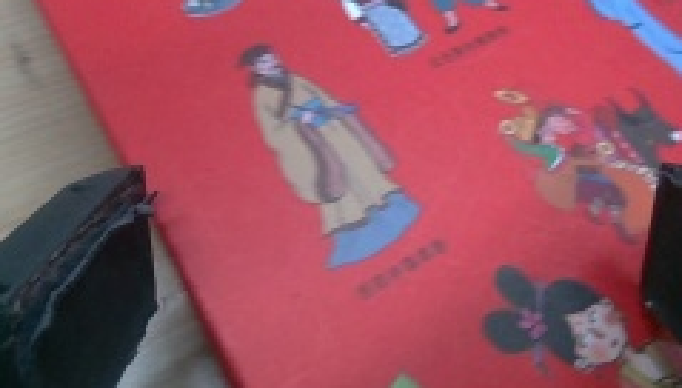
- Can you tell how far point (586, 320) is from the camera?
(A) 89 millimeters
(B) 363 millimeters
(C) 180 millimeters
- (A) 89 millimeters
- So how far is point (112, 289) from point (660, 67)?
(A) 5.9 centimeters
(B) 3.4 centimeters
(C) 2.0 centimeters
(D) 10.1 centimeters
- (D) 10.1 centimeters
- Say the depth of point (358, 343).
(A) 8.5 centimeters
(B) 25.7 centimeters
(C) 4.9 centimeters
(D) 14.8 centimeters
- (A) 8.5 centimeters
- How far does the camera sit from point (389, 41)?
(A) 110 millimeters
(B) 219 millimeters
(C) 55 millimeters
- (A) 110 millimeters
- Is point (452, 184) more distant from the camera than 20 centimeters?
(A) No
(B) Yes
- (A) No
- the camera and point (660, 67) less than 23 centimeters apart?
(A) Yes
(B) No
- (A) Yes
